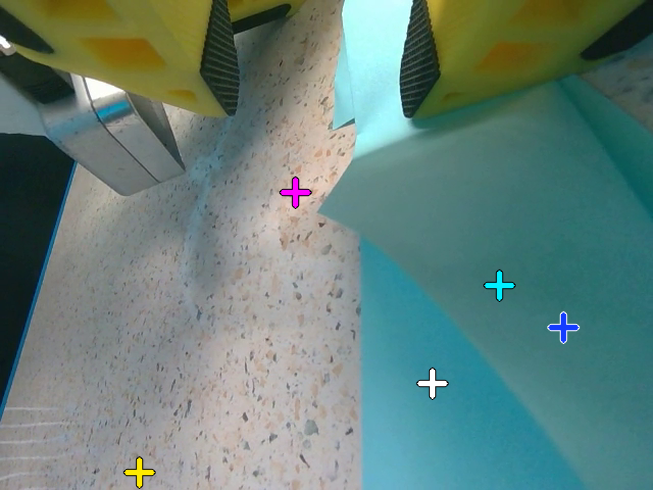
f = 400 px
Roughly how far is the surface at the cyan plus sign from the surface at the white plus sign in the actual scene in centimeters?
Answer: 2.2 cm.
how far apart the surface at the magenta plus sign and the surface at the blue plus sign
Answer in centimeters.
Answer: 8.3 cm.
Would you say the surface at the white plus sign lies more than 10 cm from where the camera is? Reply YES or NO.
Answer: NO.
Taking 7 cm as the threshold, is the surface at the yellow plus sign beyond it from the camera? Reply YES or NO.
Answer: YES.
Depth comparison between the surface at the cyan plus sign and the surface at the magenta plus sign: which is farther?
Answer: The surface at the magenta plus sign.
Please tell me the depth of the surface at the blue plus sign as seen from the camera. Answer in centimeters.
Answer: 6.0 cm.
